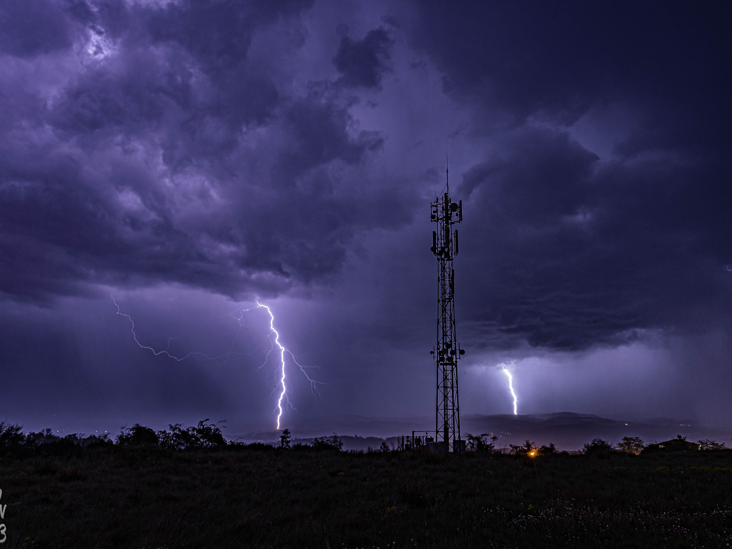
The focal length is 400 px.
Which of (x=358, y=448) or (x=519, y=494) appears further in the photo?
(x=358, y=448)

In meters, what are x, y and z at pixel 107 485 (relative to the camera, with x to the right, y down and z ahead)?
(-6.83, 5.56, 10.46)

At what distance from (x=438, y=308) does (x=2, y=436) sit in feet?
79.2

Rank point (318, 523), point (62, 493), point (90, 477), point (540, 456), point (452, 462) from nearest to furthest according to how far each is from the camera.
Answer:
1. point (318, 523)
2. point (62, 493)
3. point (90, 477)
4. point (452, 462)
5. point (540, 456)

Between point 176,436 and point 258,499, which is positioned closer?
point 258,499

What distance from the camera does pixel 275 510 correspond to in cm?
823

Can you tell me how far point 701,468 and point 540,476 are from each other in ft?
22.7

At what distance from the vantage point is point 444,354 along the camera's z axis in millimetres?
27600

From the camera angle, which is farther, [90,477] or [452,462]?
[452,462]

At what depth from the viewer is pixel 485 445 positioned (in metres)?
25.9

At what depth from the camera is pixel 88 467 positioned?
13.4 meters

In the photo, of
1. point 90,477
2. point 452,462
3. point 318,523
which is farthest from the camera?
point 452,462

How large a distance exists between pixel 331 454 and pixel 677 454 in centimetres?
2238

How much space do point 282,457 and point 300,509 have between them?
448 inches

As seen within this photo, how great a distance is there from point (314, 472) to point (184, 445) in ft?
41.0

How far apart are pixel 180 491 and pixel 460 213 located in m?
25.1

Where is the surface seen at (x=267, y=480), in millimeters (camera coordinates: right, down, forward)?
(-2932, 6123, 11860)

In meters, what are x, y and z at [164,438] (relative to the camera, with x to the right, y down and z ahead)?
(-11.45, 9.29, 22.52)

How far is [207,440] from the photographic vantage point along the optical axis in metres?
23.9

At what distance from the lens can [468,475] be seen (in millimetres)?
13255

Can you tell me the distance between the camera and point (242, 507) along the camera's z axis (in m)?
8.45

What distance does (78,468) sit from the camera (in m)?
12.8

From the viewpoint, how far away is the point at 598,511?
7994mm
